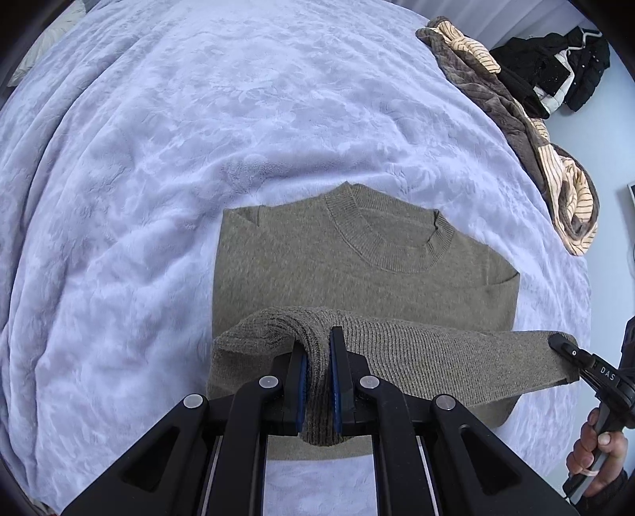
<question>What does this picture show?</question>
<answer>It shows a top-down view of a garment being folded on a bed with black grippers, one of them held by a hand at the right, with other clothes lying near the top right.</answer>
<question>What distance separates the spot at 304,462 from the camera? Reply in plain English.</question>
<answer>The spot at 304,462 has a depth from the camera of 21.0 cm.</answer>
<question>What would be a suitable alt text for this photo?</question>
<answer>Black grippers hold part of an olive-green sweater laid out on a pale lavender bedspread.</answer>
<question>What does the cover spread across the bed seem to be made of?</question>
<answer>It seems to be made of a soft, plush fabric with an embossed pattern.</answer>
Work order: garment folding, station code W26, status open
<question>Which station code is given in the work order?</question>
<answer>Station code W26</answer>
